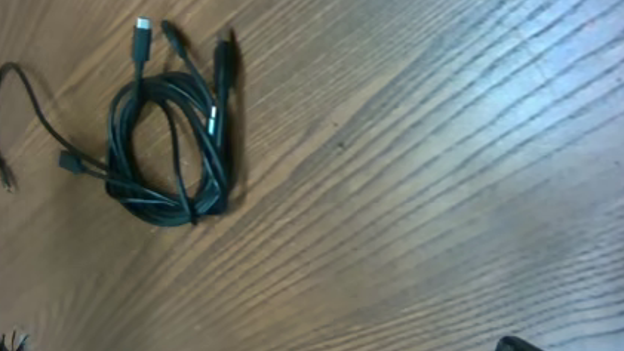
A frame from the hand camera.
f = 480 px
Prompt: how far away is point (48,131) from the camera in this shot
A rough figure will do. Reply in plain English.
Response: Somewhere near 42 cm.

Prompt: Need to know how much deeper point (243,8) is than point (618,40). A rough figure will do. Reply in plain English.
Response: I'd say 9 cm.

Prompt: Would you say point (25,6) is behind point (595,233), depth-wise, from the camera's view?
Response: Yes

